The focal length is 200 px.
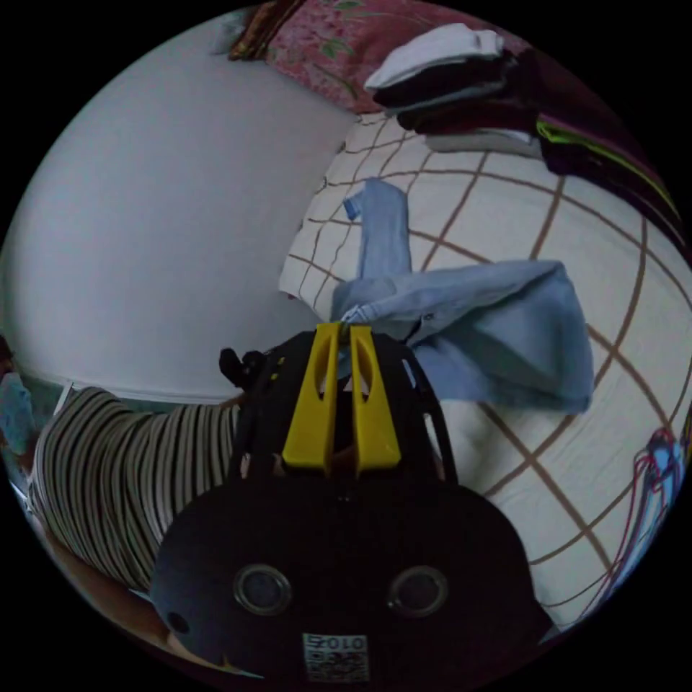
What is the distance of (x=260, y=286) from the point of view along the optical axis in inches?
46.78

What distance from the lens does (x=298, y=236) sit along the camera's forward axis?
107.5cm

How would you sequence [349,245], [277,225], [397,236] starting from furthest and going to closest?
1. [277,225]
2. [349,245]
3. [397,236]

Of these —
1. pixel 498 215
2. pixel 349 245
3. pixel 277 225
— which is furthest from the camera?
pixel 277 225

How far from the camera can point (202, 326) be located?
1115 mm

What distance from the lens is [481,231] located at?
0.34 metres

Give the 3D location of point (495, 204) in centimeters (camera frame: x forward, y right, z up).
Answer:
(30.8, 33.2, 33.6)

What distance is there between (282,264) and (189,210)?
64.9 cm

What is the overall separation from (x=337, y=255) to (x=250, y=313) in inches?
30.81

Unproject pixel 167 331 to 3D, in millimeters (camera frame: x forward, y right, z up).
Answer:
(991, -1151, 141)

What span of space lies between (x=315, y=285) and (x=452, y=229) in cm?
66.5

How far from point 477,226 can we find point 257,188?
108.8 centimetres

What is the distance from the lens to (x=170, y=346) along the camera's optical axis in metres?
1.05

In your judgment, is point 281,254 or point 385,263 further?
point 281,254

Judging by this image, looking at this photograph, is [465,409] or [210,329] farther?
[210,329]

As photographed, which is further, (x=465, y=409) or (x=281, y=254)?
(x=281, y=254)

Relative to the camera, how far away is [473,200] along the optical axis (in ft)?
1.14

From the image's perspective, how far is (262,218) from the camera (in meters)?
0.94

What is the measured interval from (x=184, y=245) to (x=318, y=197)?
795 mm

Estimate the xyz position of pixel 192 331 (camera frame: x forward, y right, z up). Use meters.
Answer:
(1.095, -1.010, 0.149)

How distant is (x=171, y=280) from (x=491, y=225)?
4.679ft

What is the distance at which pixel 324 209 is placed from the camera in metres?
0.90

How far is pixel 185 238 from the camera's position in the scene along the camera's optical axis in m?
0.78
